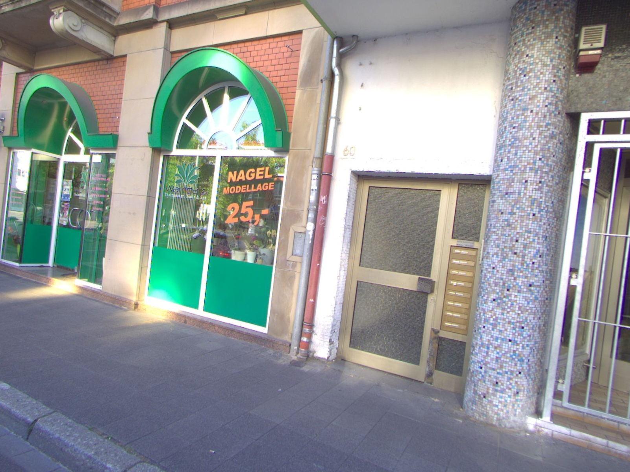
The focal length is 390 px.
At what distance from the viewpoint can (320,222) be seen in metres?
4.54

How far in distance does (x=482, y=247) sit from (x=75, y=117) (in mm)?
6544

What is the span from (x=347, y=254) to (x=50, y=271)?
21.4ft

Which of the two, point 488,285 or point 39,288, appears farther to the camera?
point 39,288

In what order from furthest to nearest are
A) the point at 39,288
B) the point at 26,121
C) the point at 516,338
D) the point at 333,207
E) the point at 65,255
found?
the point at 65,255
the point at 26,121
the point at 39,288
the point at 333,207
the point at 516,338

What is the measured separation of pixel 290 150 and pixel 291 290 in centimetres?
167

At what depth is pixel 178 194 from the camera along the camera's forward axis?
614 centimetres

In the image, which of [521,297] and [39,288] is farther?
[39,288]

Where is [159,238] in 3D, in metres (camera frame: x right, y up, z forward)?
(-2.45, -0.04, 6.05)

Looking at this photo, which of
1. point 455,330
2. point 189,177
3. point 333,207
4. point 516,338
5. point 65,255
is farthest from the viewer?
point 65,255

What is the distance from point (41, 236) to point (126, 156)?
3309 millimetres

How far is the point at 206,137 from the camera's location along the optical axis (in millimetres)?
5577

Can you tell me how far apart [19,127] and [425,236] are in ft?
25.3

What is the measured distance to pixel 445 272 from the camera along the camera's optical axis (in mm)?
4291

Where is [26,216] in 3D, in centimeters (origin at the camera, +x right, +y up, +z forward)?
(-574, 37, 757)

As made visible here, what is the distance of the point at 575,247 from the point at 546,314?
2.04 feet

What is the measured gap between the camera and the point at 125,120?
617 centimetres

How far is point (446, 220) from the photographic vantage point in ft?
14.2

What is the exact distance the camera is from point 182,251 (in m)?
6.42

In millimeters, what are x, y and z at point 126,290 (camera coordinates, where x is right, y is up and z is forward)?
(-2924, -805, 5916)

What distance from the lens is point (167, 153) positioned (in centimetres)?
595

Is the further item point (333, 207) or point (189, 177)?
point (189, 177)

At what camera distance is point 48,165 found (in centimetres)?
867
